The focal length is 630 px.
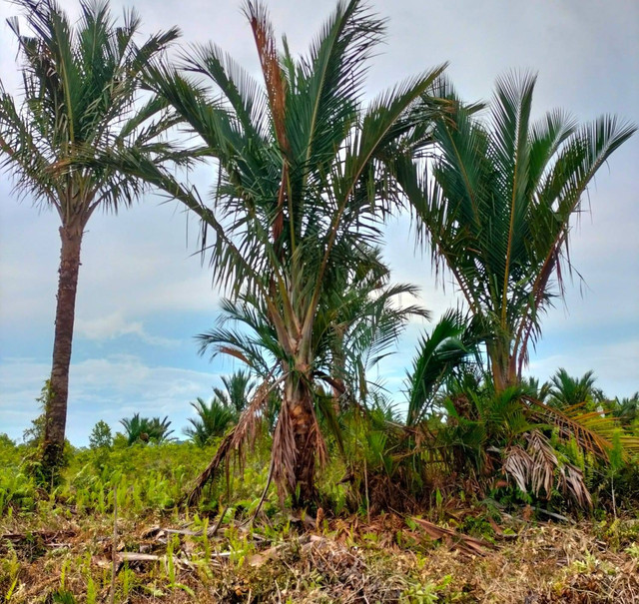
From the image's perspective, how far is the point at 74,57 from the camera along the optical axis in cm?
1072

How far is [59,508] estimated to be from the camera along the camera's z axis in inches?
297

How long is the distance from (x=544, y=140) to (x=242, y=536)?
6961 mm

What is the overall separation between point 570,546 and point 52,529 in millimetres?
5063

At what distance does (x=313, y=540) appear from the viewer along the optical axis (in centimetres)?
545

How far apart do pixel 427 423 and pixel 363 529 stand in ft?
6.61

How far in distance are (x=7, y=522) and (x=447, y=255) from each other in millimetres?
6429

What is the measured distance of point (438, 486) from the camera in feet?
24.1

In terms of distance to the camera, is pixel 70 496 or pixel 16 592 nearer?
pixel 16 592

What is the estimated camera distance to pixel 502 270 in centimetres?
891

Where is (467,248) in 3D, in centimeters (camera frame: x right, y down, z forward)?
(212, -77, 906)

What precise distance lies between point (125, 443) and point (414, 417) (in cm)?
588

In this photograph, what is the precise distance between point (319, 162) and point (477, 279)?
3.33 metres

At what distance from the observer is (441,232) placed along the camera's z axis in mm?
8945

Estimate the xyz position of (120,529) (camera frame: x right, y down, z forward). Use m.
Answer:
(-1.96, 2.24, 6.24)

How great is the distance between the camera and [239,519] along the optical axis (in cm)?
678

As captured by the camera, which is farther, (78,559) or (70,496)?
(70,496)

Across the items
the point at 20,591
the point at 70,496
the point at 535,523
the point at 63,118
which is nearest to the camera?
the point at 20,591

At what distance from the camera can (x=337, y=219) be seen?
6.98 m

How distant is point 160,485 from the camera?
816 cm

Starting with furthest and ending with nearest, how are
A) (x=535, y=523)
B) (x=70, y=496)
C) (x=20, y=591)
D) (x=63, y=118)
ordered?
(x=63, y=118), (x=70, y=496), (x=535, y=523), (x=20, y=591)

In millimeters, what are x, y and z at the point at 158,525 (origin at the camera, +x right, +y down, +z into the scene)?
(-1612, 2235, 6328)
